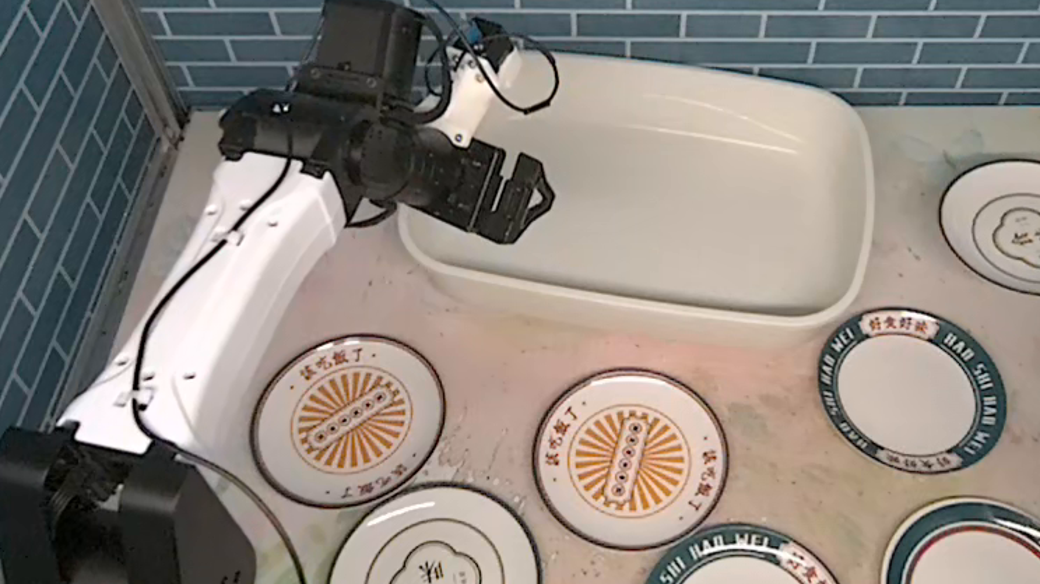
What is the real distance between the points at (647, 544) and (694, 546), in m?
0.040
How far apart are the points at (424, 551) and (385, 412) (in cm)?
14.3
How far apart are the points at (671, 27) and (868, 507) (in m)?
0.566
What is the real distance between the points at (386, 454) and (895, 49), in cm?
72.6
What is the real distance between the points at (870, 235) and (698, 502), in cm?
30.7
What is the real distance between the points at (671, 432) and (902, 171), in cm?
44.0
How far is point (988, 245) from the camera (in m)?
1.036
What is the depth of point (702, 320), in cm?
94.9
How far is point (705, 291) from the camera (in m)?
1.067
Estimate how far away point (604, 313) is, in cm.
96.2
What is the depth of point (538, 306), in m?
0.978
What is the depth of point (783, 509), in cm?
92.5
